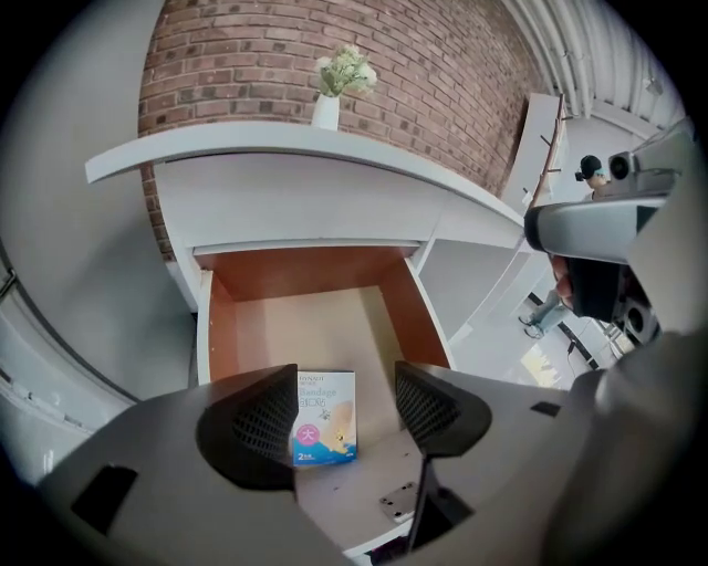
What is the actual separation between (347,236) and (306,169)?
82mm

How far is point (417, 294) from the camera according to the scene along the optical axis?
245mm

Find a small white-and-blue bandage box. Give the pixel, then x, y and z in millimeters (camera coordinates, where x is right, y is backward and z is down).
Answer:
(326, 416), at (-34, -196, 187)

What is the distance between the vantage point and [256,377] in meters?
0.066

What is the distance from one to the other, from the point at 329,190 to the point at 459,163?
1133 mm

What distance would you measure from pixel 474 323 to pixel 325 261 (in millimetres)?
1100

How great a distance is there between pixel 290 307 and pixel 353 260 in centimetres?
13.1

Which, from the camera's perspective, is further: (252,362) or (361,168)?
(252,362)

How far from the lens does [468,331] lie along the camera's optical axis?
3.062 ft

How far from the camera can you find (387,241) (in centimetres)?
21.8

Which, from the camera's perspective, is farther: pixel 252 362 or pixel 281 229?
pixel 252 362

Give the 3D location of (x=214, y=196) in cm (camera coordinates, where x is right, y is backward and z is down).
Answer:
(-11.1, -10.4, -7.1)

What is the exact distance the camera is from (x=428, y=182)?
0.533 ft

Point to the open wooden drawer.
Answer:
[312,322]

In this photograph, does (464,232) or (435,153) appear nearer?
(464,232)

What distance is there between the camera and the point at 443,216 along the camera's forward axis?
0.209 metres

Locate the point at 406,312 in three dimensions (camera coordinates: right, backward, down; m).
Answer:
(0.092, -0.268, 0.049)

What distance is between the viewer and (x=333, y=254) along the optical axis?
0.207 meters

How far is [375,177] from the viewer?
0.142 metres
